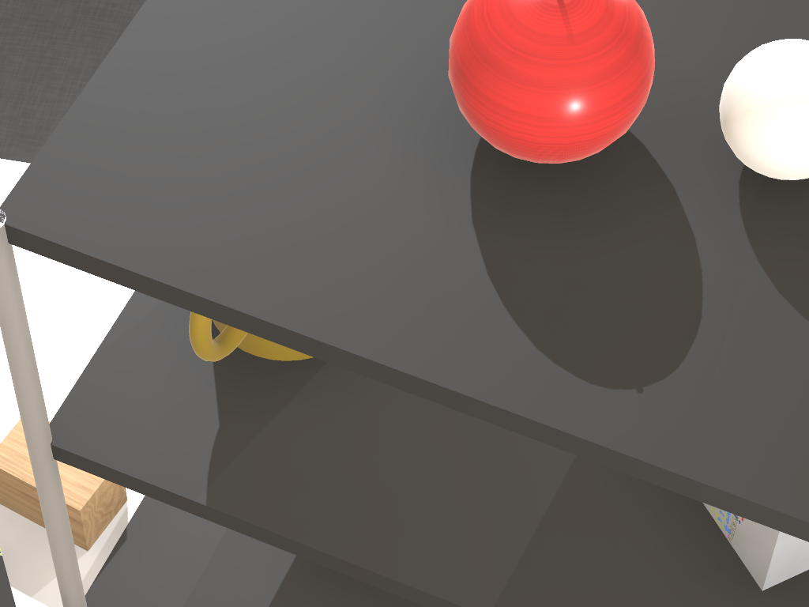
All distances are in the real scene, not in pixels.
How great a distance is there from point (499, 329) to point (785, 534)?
0.173 meters

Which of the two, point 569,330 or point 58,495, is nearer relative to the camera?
point 569,330

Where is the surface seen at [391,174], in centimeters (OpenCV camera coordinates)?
(-0.5, -5.3, 91.6)

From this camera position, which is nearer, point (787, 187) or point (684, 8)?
point (787, 187)

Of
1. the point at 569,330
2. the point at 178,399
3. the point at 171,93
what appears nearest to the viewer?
the point at 569,330

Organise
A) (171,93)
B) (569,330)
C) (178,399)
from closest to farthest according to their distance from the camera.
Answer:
(569,330), (171,93), (178,399)

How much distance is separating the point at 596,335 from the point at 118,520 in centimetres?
42.3

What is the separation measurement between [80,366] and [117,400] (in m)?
0.230

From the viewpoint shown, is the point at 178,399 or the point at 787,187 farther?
the point at 178,399

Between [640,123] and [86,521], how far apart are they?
407mm

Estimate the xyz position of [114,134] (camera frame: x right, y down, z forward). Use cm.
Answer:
(-12.0, -7.0, 92.7)

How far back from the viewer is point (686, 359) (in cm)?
86.3

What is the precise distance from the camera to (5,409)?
4.101ft

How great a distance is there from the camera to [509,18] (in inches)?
34.23

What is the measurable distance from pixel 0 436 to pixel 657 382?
0.501 meters

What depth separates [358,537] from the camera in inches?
39.45

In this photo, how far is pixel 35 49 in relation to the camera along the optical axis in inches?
89.71

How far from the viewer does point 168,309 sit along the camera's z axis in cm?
107.6

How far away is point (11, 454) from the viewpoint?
1.184 meters

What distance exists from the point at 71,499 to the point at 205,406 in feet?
0.519

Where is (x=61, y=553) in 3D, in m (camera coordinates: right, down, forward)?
(-0.169, 0.123, 1.103)

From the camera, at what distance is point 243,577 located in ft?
3.854

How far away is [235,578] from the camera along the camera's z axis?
117.4 centimetres
